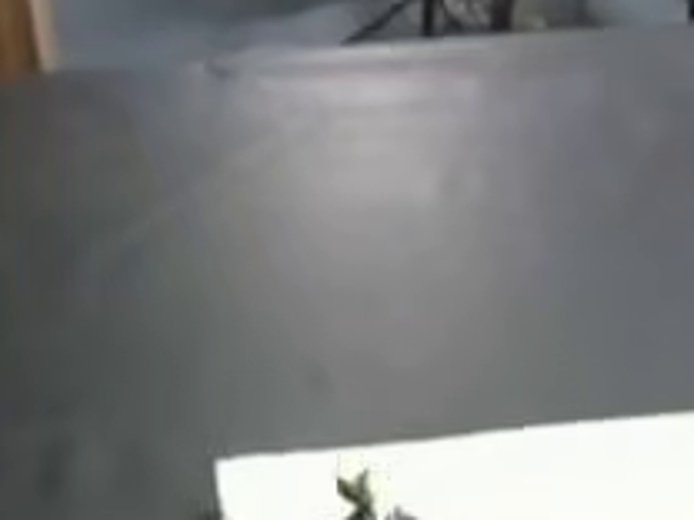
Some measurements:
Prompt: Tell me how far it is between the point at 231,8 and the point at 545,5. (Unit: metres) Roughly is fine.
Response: My estimate is 0.88 metres.

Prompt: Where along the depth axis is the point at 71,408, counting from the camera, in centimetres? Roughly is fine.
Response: Looks like 34 centimetres.

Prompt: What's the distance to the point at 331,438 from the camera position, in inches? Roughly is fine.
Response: It's about 13 inches away.

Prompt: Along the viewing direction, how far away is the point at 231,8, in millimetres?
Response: Approximately 3102 millimetres.

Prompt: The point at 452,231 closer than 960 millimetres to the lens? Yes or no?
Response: yes

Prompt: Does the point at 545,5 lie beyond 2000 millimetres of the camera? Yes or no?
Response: yes

